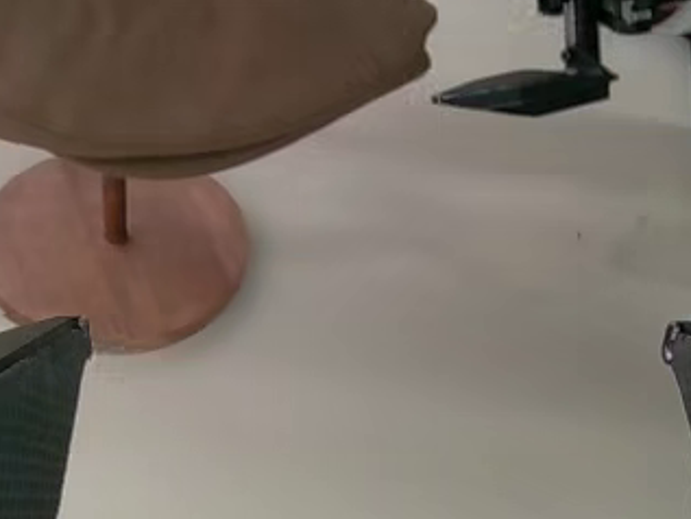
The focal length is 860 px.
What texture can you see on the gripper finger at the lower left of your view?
Fine ridges

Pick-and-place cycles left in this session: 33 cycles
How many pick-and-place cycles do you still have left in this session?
I have 33 cycles left in this session.

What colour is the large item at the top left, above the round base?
Brown

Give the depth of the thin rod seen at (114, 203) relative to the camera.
41.6 centimeters.

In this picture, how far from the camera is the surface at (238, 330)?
42.8 centimeters.

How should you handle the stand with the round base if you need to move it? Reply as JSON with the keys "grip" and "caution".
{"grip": "hold the upright post firmly and keep it vertical", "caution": "move slowly so the item resting on top does not fall off"}

